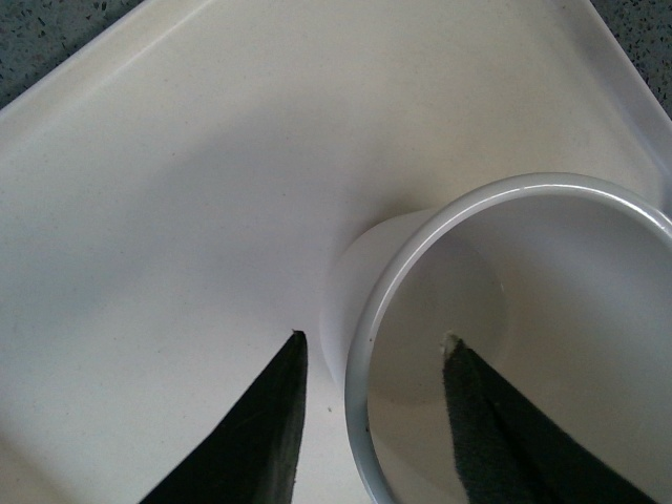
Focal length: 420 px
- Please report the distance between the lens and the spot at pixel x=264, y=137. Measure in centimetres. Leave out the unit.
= 16.5
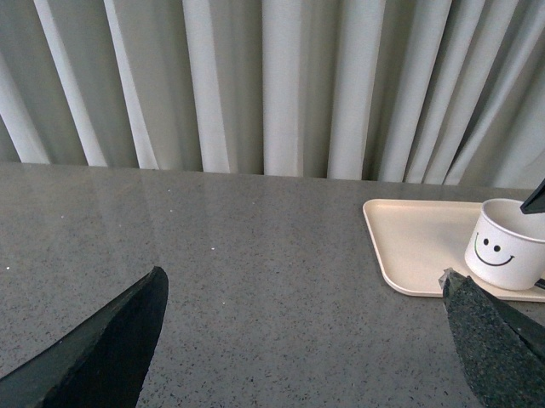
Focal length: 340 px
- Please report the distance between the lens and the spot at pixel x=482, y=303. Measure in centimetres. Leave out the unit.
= 8.3
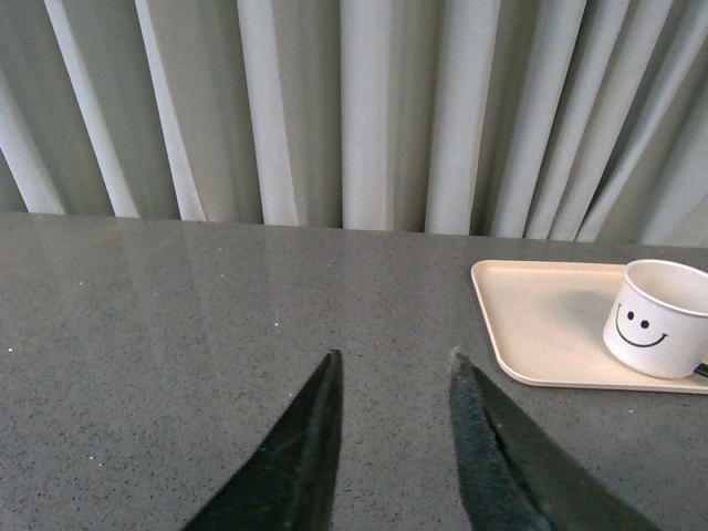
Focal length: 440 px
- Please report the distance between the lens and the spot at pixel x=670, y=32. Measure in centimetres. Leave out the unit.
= 52.1
